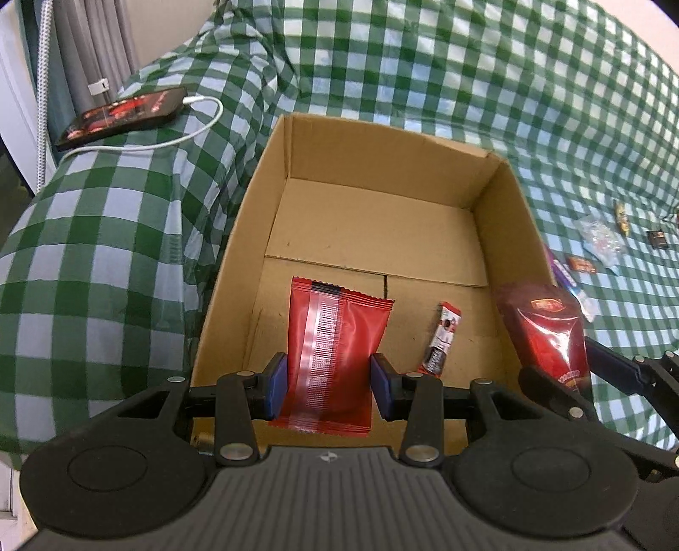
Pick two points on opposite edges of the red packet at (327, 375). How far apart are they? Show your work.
True size ≈ 7.6 cm
Edges: (317, 433), (343, 287)
Size in pixels = sqrt((343 - 317)^2 + (433 - 287)^2) = 148 px
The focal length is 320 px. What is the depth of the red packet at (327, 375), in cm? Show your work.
Distance from the camera = focal length * true size / size in pixels = 320 * 7.6 / 148 = 16.4 cm
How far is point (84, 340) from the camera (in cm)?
16.8
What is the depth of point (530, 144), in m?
0.538
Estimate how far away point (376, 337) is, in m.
0.158
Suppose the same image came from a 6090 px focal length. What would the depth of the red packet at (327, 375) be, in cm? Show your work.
Distance from the camera = focal length * true size / size in pixels = 6090 * 7.6 / 148 = 312.7 cm
